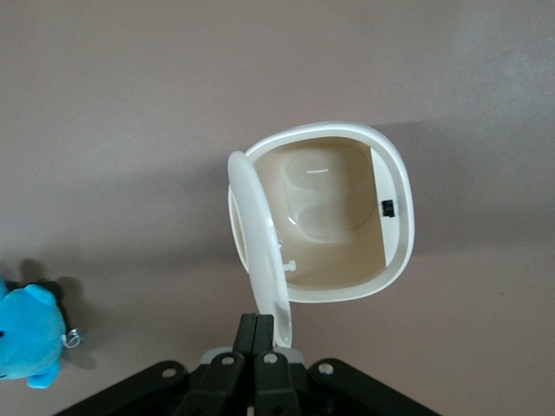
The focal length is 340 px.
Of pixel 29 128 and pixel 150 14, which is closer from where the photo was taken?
pixel 150 14

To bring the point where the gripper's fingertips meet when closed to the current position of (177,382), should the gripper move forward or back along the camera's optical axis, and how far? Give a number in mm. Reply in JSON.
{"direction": "back", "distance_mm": 55}

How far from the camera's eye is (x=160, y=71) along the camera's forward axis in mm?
376

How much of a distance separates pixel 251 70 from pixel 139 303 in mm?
336

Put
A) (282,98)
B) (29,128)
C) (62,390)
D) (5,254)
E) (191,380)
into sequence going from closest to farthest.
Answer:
1. (191,380)
2. (282,98)
3. (29,128)
4. (5,254)
5. (62,390)

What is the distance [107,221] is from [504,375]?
51.1cm

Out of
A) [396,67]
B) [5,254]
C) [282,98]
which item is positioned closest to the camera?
[396,67]

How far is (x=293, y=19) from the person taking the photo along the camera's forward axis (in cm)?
33.5

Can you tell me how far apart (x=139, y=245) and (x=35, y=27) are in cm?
28.9

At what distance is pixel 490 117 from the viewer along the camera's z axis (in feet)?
1.044

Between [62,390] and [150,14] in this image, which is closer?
[150,14]

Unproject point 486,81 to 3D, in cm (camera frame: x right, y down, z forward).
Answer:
(19.3, -12.0, 31.3)

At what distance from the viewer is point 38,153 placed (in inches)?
17.12

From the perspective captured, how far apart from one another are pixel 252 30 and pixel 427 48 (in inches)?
6.88

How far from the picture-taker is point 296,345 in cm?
41.5

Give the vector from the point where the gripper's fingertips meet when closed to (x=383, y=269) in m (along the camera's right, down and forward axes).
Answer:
(0.083, -0.009, 0.085)

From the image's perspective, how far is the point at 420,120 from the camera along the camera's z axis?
332mm

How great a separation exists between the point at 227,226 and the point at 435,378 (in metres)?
0.303

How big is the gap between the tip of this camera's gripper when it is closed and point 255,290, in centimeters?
3.7

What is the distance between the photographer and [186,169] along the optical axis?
15.59 inches

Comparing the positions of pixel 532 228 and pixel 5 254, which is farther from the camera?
pixel 5 254

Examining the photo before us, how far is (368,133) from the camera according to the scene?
0.718ft

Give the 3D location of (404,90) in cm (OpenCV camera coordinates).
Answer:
(12.2, -11.7, 32.9)

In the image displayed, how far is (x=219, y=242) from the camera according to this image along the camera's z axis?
40.8 cm

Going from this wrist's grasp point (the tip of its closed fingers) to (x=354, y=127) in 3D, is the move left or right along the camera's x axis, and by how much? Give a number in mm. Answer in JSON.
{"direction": "right", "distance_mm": 58}

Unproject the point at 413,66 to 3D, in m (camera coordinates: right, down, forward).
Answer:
(0.128, -0.139, 0.323)

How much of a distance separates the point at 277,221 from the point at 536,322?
0.295 metres
